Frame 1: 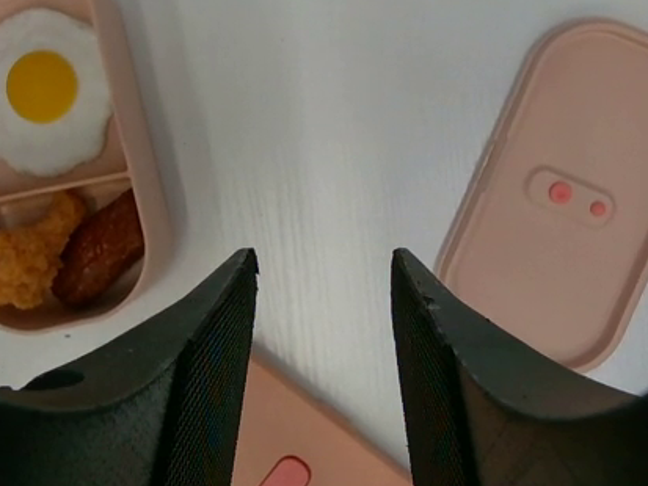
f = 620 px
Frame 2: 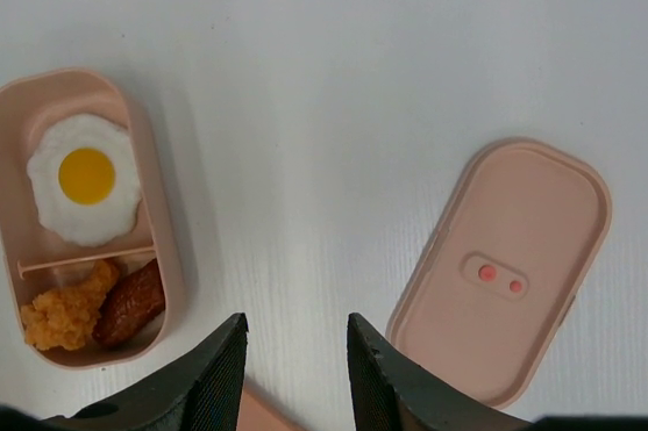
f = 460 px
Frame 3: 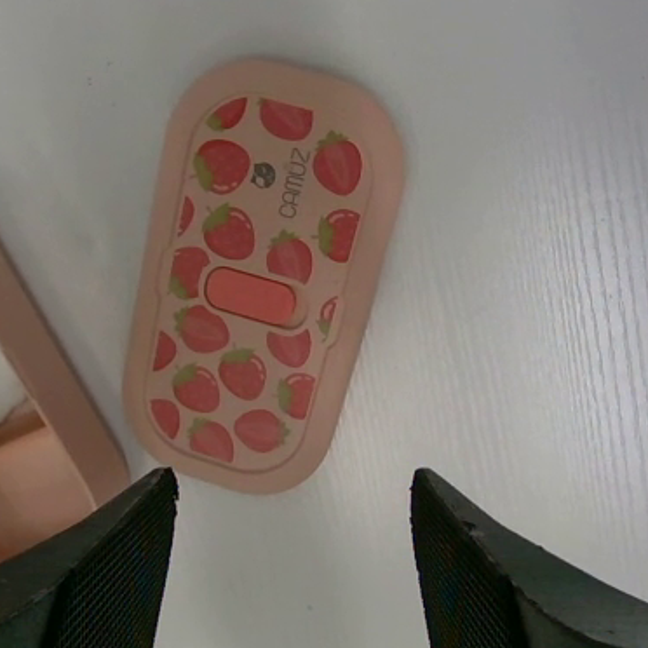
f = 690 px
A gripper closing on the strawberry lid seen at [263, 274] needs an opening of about 10 cm.
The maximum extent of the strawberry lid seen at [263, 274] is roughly 19 cm.
